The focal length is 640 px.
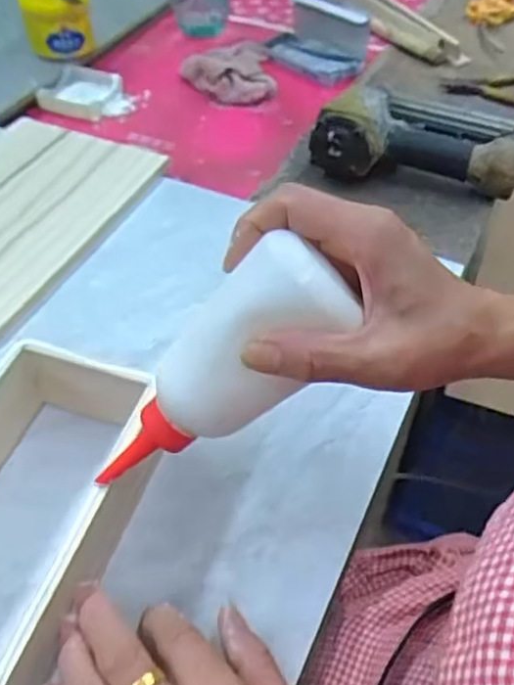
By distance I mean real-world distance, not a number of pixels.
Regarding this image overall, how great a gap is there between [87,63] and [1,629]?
0.66 m

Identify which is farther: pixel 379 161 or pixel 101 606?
pixel 379 161

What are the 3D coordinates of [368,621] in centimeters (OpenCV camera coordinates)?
(6.4, 16.0, 36.0)

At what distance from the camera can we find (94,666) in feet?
0.89

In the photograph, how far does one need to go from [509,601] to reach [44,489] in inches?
12.07

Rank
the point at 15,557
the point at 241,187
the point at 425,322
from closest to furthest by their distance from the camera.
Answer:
the point at 425,322
the point at 15,557
the point at 241,187

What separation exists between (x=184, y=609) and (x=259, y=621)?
42mm

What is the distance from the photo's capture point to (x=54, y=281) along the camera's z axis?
517 millimetres

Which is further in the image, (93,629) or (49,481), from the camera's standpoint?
(49,481)

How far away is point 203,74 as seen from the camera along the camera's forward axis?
776 millimetres

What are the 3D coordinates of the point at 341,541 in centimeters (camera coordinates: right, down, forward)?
(4.9, 11.6, 36.8)

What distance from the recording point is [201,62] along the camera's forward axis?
794mm

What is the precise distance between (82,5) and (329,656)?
0.73m

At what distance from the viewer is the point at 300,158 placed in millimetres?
656

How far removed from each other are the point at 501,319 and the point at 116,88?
0.61m

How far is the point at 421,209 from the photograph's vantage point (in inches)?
23.81

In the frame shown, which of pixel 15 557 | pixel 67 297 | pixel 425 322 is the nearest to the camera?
pixel 425 322

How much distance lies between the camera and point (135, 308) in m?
0.50

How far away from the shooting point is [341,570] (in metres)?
0.36

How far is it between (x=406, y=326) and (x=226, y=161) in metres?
0.44

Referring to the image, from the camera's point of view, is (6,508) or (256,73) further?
(256,73)

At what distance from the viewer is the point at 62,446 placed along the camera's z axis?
1.354 feet

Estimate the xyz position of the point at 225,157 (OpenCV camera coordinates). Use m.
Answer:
(-0.033, -0.193, 0.674)
